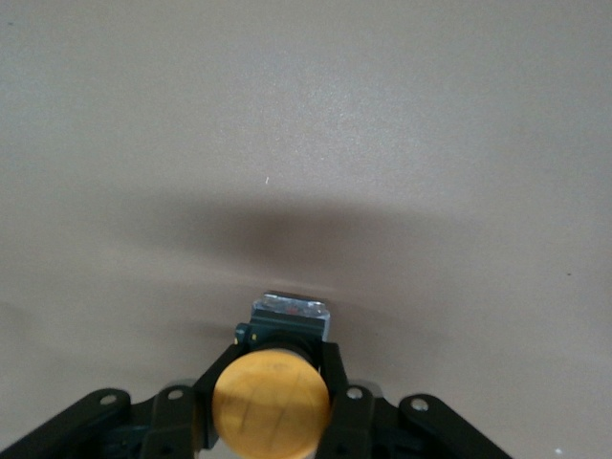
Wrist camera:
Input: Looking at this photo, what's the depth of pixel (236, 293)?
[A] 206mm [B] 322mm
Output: A
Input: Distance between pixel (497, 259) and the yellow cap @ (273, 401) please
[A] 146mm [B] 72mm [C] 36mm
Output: A
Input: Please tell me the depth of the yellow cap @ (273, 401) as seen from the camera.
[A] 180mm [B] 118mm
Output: B
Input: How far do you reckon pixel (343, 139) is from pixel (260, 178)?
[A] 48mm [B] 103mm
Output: A
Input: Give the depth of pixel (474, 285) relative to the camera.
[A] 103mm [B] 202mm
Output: B
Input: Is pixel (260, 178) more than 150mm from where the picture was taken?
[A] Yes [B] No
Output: A
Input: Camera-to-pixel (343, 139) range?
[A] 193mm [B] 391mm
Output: A
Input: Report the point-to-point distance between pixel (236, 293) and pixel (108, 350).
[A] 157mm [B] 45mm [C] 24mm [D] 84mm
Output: D
